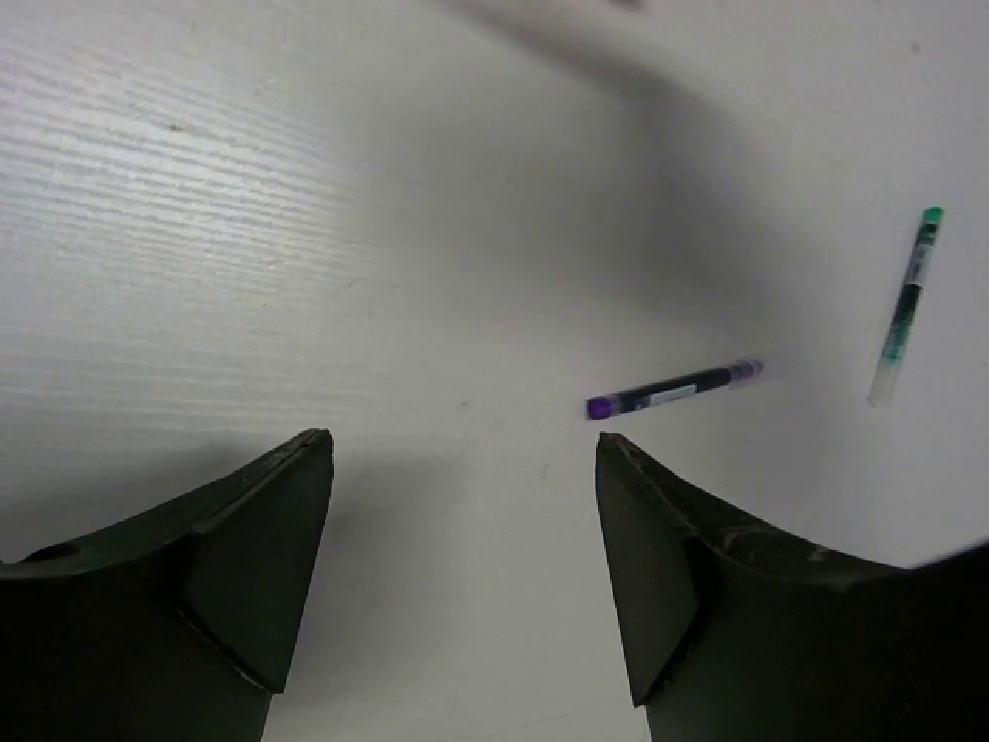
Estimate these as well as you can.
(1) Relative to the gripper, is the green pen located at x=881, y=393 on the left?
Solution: Nope
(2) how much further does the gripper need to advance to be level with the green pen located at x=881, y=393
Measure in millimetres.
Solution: 164 mm
